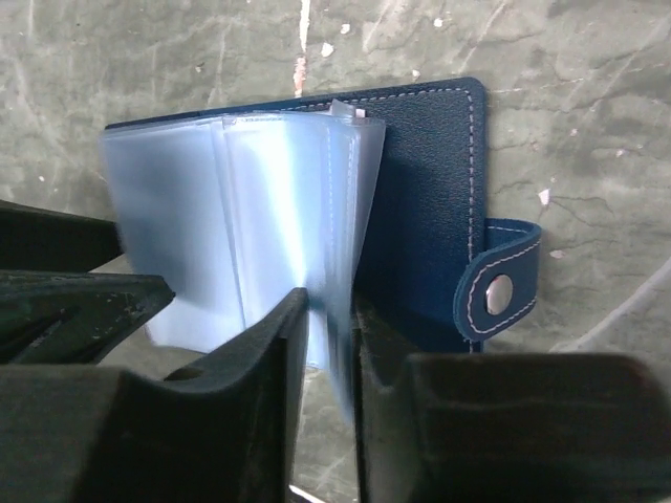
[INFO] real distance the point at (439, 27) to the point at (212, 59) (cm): 8.3
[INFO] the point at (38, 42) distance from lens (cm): 18.5
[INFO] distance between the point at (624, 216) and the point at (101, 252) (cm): 20.0
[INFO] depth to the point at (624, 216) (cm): 11.2
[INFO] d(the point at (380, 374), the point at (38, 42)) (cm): 21.7
